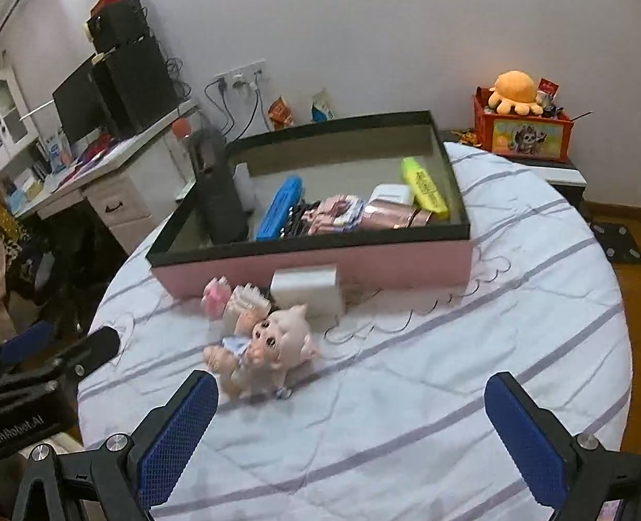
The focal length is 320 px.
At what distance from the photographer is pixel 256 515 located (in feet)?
0.48

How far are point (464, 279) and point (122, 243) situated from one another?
1350 mm

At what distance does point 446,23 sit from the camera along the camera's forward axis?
826mm

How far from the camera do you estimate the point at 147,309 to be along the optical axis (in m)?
0.31

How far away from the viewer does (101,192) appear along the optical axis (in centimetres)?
98.6

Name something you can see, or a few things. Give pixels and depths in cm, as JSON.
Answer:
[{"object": "doll", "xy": [267, 349], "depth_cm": 20.1}, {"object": "counter", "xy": [407, 474], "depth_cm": 14.6}, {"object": "white box", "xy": [310, 289], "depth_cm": 22.8}]

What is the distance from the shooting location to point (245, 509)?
149mm

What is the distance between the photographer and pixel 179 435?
0.256 feet

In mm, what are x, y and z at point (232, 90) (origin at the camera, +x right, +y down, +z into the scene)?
(-381, -718, 1180)

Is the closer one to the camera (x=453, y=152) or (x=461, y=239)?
(x=461, y=239)

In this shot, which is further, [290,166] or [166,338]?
[290,166]

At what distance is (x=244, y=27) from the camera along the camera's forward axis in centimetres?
98.5

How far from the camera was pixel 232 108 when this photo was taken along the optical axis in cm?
124.1

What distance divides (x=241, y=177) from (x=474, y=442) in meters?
0.34

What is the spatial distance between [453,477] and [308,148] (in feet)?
1.31

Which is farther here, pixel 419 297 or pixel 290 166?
pixel 290 166

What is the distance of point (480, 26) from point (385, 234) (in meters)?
1.11

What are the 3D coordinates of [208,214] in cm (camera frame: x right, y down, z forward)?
(-12.0, -5.0, 32.6)
